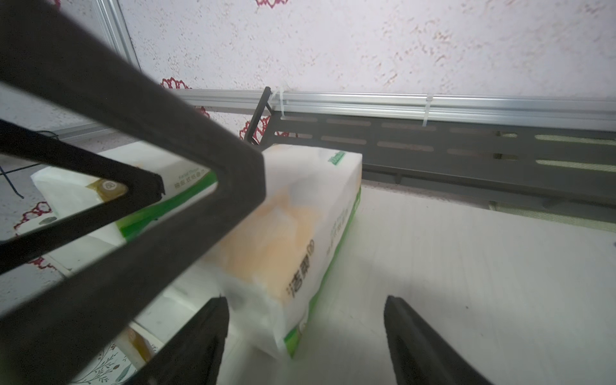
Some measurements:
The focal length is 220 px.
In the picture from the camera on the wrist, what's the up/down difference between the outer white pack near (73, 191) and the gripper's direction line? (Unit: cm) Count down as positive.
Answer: -1.6
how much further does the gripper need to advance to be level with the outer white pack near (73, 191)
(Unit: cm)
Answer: 7.5
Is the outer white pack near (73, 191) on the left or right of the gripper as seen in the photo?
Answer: left
